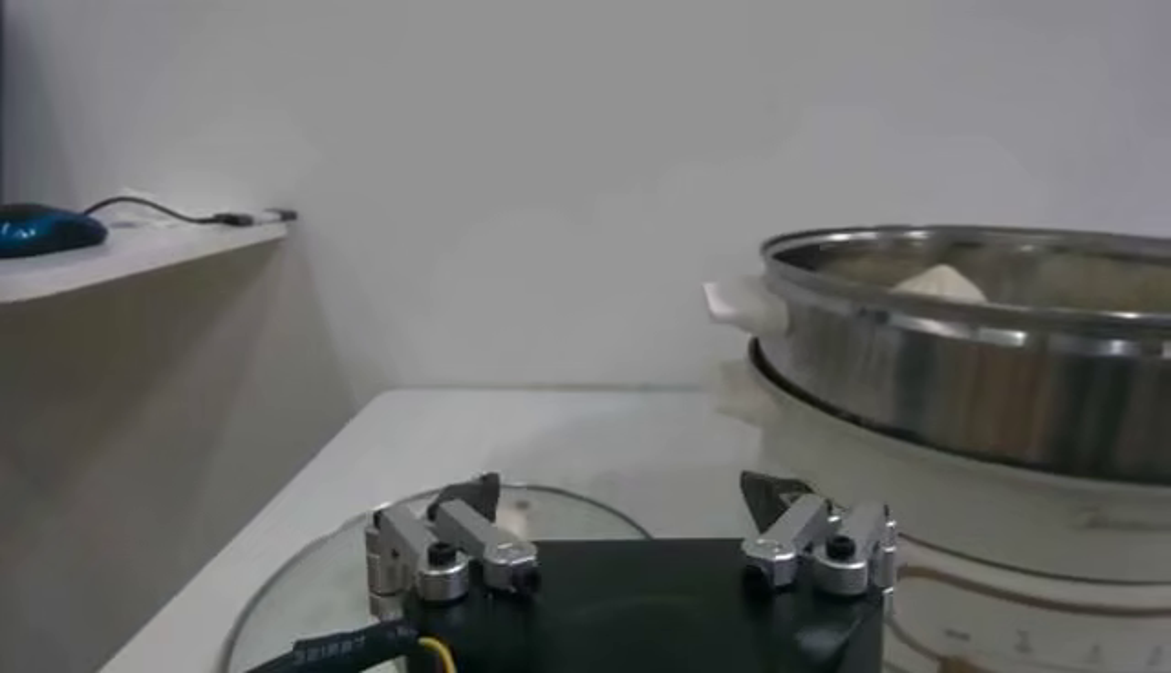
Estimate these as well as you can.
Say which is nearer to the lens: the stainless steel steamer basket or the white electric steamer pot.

The stainless steel steamer basket.

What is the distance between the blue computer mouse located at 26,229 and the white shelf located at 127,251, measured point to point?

Approx. 6.2 cm.

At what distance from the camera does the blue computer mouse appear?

Approx. 45.9 cm.

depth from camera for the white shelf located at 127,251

Approx. 49.8 cm.

